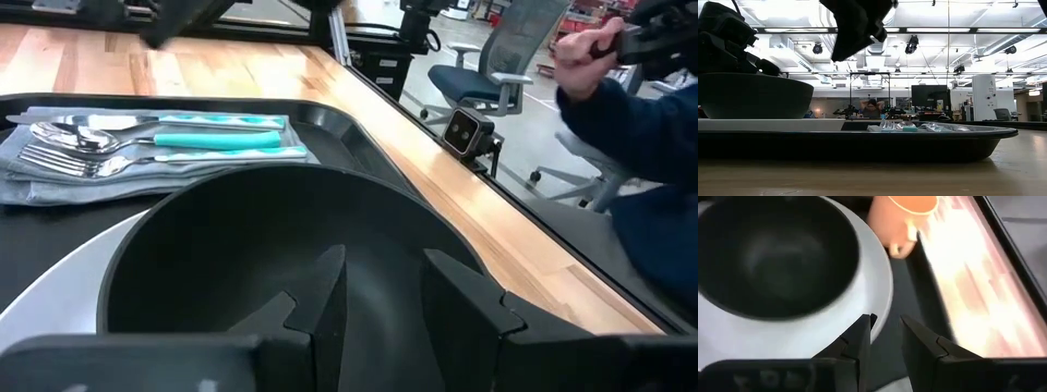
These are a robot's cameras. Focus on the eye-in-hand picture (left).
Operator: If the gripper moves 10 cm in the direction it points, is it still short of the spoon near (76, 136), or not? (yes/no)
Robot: yes
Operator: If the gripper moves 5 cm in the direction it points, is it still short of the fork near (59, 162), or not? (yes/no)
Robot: yes
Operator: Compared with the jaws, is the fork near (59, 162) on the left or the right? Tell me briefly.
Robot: My answer: left.
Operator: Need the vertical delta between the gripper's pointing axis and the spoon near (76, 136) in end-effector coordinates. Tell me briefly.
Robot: Move 1.3 cm up.
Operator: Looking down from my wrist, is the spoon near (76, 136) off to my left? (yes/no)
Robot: yes
